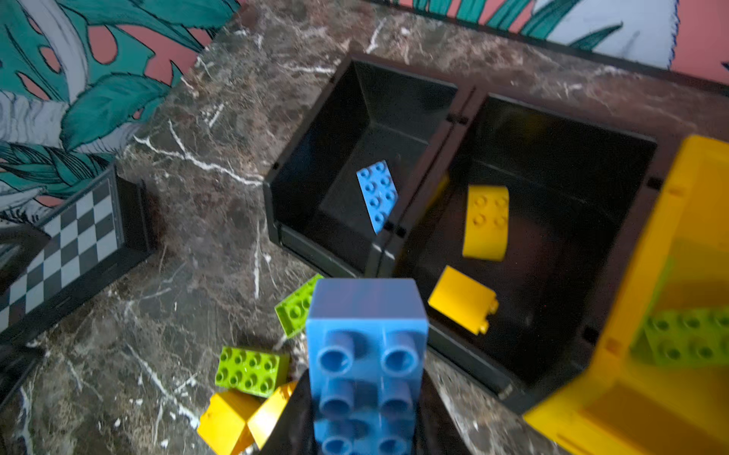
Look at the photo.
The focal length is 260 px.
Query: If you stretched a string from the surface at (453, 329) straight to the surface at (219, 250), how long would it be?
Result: Approximately 27.0 cm
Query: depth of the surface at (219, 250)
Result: Approximately 30.6 cm
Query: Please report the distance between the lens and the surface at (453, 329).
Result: Approximately 20.6 cm
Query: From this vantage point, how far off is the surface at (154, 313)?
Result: Approximately 30.5 cm
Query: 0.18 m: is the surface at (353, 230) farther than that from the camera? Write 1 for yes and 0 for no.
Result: 1
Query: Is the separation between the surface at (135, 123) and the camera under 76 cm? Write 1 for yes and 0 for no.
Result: 1
